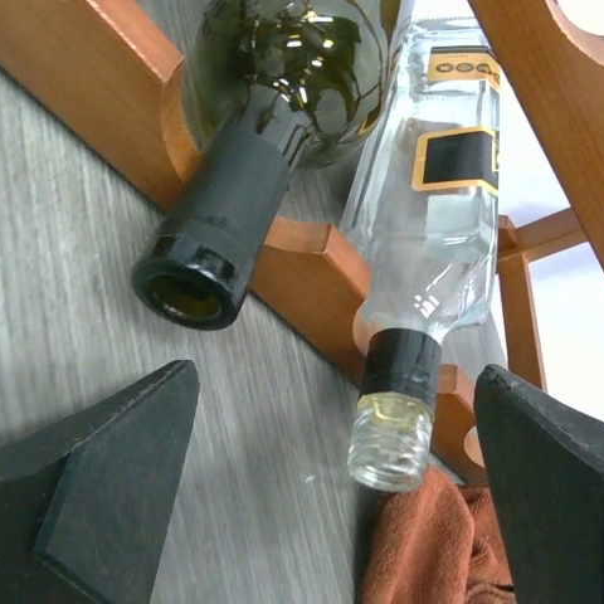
If a cursor that belongs on the dark bottle @ [290, 63] sat on the wine bottle @ [419, 225] instead, which way would it be off, left or right?
Answer: right
Excluding the object nearer the right edge of the view, which one remains, the dark bottle @ [290, 63] or the wine bottle @ [419, 225]?
Answer: the dark bottle
